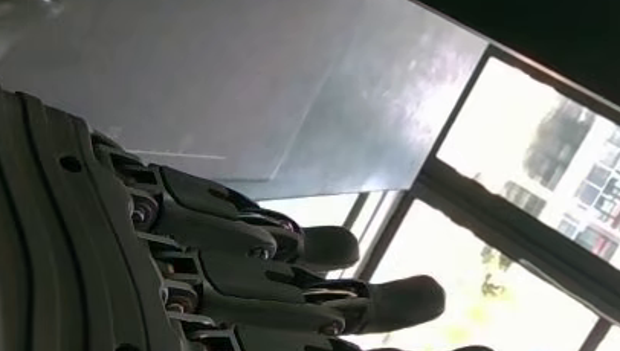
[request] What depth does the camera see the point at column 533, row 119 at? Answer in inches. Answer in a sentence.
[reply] The point at column 533, row 119 is at a depth of 107.1 in.
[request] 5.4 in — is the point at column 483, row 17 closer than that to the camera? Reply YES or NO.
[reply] NO
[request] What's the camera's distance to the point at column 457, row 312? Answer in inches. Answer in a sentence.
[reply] The point at column 457, row 312 is at a depth of 112.8 in.
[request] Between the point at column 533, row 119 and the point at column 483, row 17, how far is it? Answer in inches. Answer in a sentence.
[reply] As the crow flies, the point at column 483, row 17 to the point at column 533, row 119 is 100.1 in.
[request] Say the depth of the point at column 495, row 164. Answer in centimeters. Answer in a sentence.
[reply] In this image, the depth of the point at column 495, row 164 is roughly 279.0 cm.
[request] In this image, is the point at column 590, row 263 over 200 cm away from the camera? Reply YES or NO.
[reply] YES
